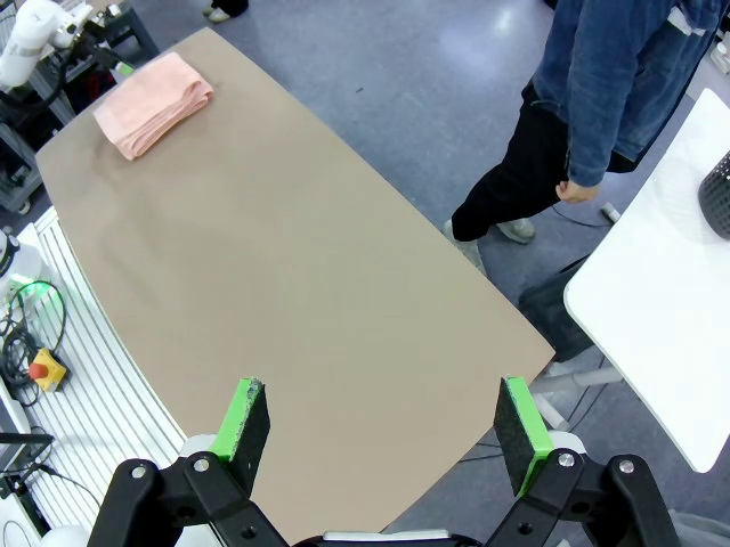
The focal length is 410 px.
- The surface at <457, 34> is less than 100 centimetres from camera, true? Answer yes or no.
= No.
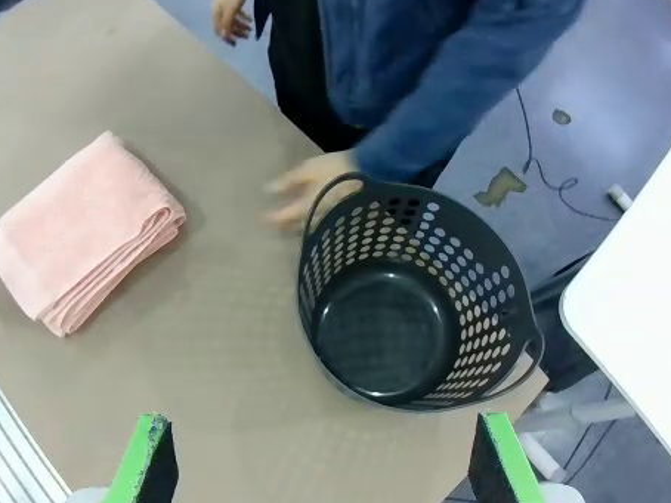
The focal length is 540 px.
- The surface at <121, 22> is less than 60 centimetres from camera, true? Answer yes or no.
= No.
